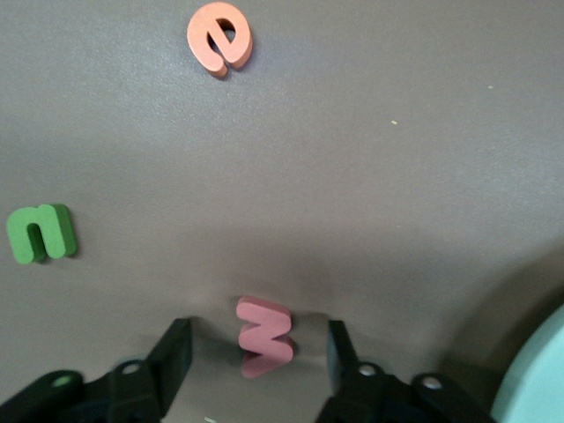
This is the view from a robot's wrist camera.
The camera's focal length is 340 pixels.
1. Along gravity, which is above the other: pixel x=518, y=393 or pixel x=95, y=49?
Pixel x=518, y=393
